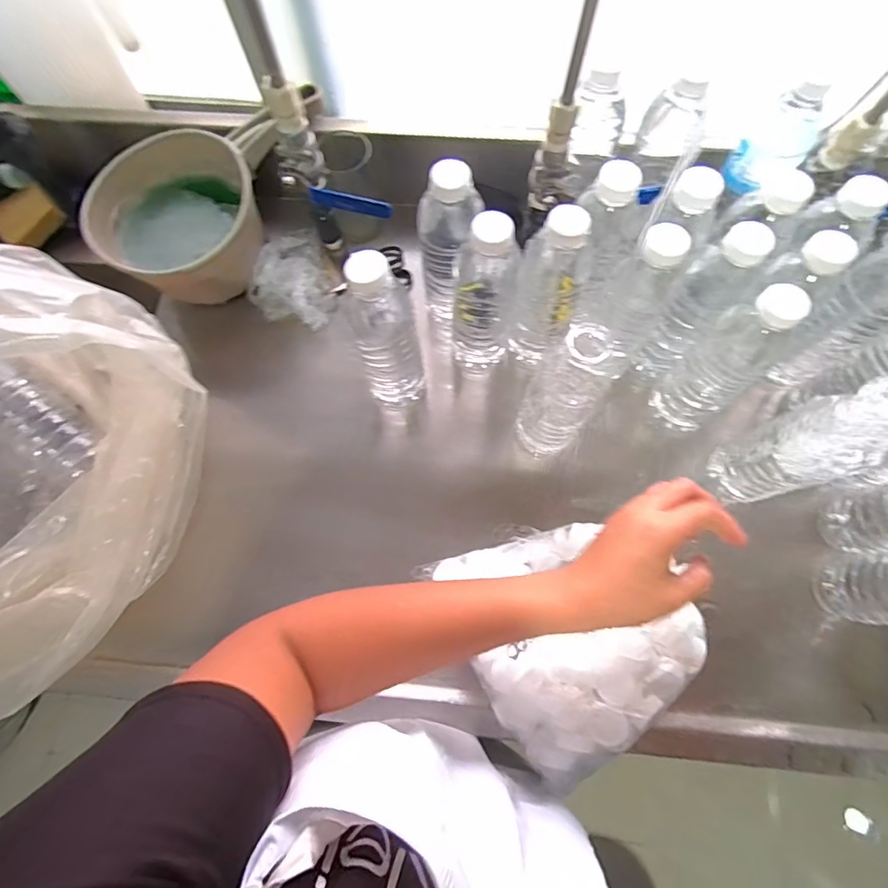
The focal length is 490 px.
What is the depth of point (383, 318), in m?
0.428
